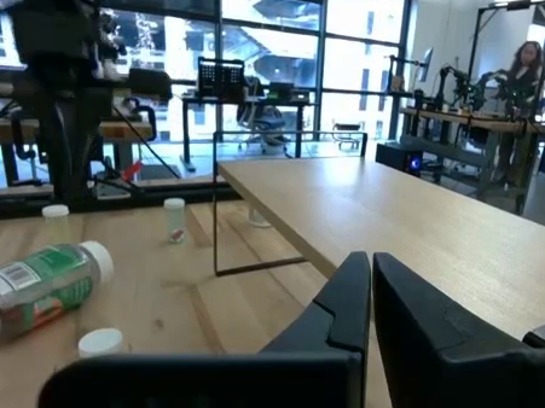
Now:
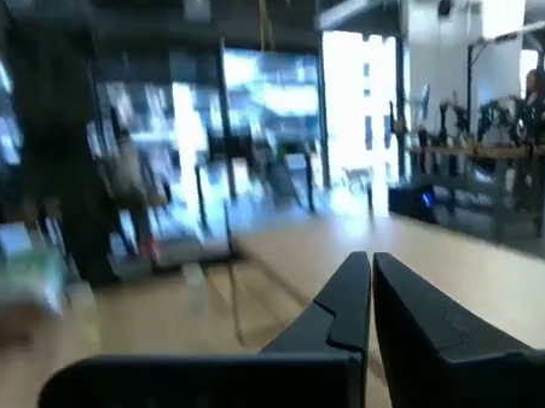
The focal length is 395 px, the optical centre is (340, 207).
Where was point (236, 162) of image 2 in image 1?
[226, 99]
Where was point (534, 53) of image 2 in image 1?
[543, 28]
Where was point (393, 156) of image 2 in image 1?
[386, 116]
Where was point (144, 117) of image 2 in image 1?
[133, 46]
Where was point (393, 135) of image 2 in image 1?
[389, 95]
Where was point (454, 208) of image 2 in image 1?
[440, 175]
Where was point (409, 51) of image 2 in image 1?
[417, 7]
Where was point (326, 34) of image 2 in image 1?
out of view
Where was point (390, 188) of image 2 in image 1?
[379, 147]
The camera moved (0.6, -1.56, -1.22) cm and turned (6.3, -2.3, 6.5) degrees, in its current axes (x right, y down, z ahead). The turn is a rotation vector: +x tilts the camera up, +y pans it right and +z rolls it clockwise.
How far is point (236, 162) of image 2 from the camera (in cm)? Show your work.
In image 1: (226, 99)
Lens distortion: small
With the camera's turn undone = (226, 99) rotated by (-6.3, 2.3, -6.5) degrees = (237, 157)
Shift in y = 157 - 162 = -5 px, too small to triangulate
Depth ≈ 411.0 cm
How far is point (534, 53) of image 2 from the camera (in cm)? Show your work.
In image 1: (543, 28)
Lens distortion: small
With the camera's turn undone = (543, 28) rotated by (-6.3, 2.3, -6.5) degrees = (535, 53)
Shift in x = 535 - 534 = 1 px, too small to triangulate
Depth ≈ 408.2 cm
